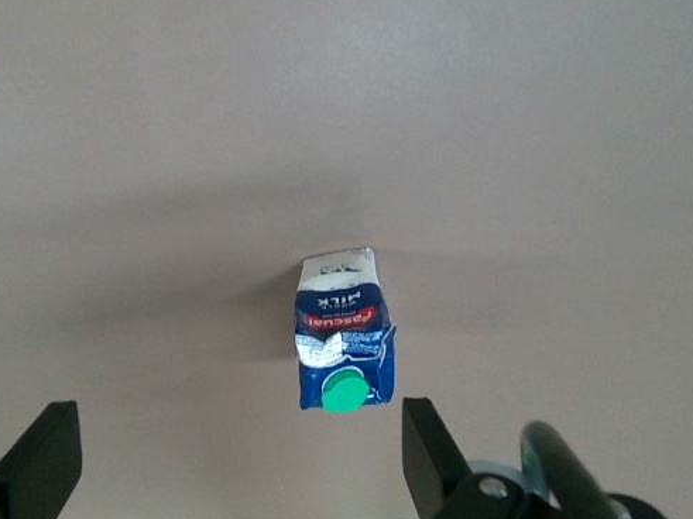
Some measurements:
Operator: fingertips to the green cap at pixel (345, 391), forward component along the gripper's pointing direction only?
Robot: About 21 centimetres
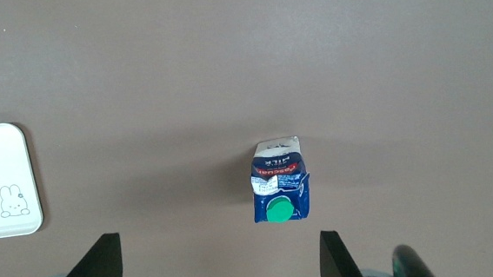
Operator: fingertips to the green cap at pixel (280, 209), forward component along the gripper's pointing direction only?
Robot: About 24 centimetres
